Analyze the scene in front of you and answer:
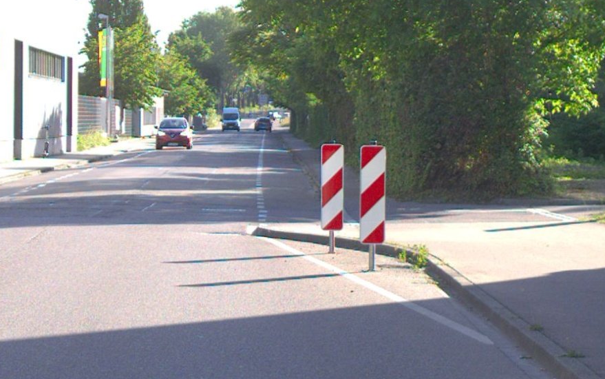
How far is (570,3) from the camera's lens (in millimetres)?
46833

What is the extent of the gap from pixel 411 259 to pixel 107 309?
8463mm

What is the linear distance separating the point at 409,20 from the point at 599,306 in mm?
30061

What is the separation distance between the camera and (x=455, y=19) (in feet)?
153

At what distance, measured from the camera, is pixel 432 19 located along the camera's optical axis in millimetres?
49080

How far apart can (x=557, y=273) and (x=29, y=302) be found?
5.88 m

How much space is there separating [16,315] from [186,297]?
8.23 ft

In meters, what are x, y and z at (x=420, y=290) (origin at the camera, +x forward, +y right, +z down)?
(22.10, 1.09, 0.93)

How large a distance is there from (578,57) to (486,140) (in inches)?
108

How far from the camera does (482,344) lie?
55.4 feet

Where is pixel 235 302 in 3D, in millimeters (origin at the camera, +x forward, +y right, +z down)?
(20237, -576, 965)

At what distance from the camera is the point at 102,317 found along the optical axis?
18378mm

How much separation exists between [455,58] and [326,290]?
85.8 ft

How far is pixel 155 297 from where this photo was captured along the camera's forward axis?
20392 millimetres

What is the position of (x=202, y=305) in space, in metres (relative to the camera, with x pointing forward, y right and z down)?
(19.69, -0.83, 0.96)

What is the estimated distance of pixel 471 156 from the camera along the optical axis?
4689cm

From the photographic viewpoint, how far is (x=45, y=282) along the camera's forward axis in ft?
71.2

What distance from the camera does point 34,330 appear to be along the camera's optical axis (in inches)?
672
